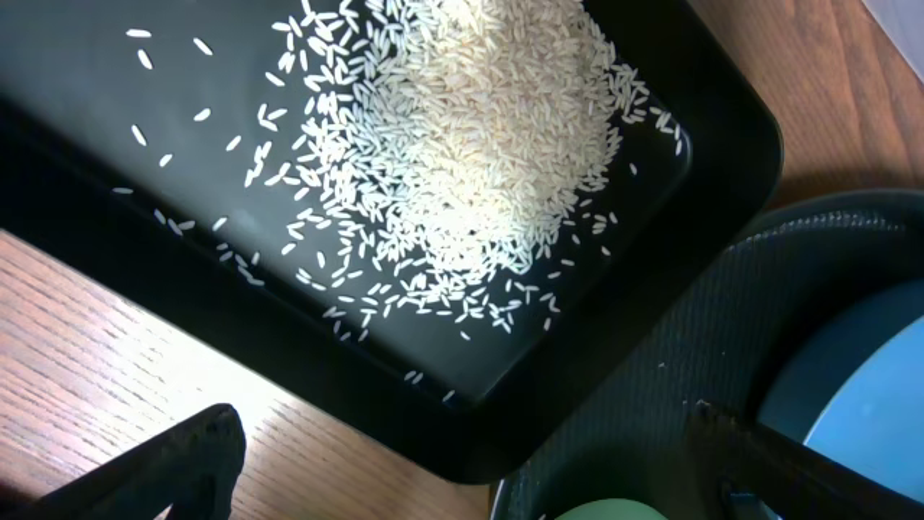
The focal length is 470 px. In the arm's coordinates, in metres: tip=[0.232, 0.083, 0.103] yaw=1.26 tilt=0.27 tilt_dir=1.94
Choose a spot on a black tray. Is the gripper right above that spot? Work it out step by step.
Black tray: at (78, 88)
Going straight down, the gripper lands at: (409, 266)
Gap right in the picture ≈ -0.111 m
Gap up in the picture ≈ 0.070 m
Picture right, in the arm's axes = (cos(yaw), sin(yaw)) = (cos(1.26), sin(1.26)) = (0.306, 0.952)
Picture up, in the arm's axes = (-sin(yaw), cos(yaw)) = (-0.952, 0.306)
Move = gap right * picture right + gap up * picture up = -0.111 * (0.306, 0.952) + 0.070 * (-0.952, 0.306) = (-0.101, -0.084) m
New position = tip + move = (0.232, 0.083) + (-0.101, -0.084) = (0.131, -0.001) m
Distance to move = sqrt((-0.101)^2 + (-0.084)^2) = 0.131 m
Lined up (within 0.02 m)? 0.131 >= 0.02, so no
